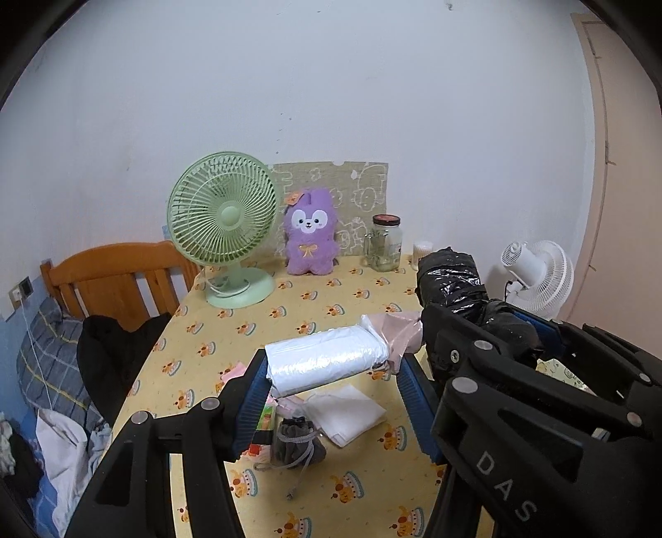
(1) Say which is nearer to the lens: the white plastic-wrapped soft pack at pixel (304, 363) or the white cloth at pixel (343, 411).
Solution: The nearer one is the white plastic-wrapped soft pack.
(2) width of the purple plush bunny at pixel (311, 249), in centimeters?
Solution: 12.0 cm
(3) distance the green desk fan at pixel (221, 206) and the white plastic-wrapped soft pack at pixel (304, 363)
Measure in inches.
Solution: ~14.5 in
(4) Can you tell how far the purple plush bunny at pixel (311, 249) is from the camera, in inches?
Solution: 24.4 in.
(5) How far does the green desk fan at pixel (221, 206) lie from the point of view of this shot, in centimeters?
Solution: I'd say 37.9 cm.
